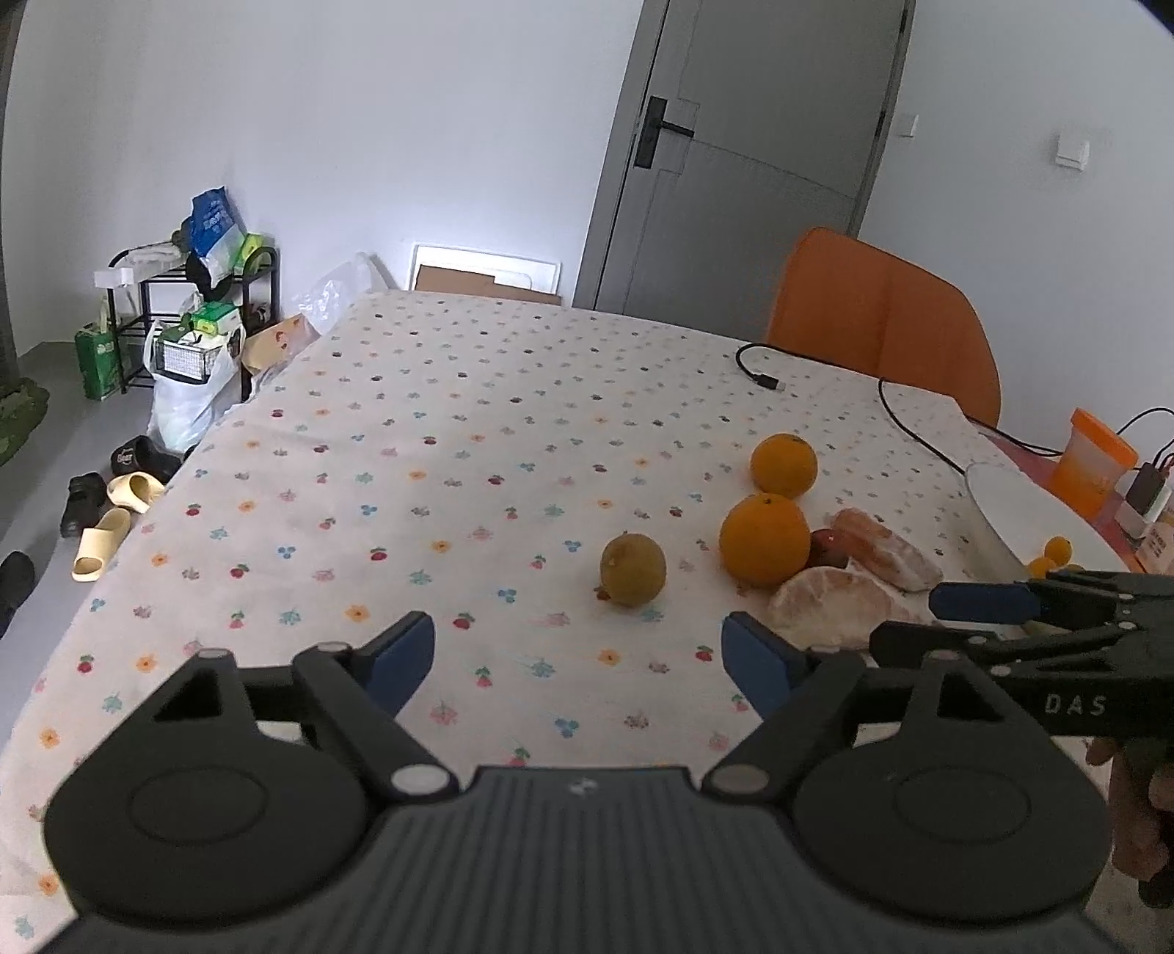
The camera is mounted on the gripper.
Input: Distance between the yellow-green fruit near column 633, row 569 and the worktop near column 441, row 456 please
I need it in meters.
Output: 0.119 m
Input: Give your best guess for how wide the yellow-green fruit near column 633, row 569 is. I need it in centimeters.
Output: 2.6 cm
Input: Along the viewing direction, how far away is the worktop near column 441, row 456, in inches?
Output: 10.4 in
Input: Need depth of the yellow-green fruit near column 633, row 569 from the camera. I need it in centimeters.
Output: 20.0 cm
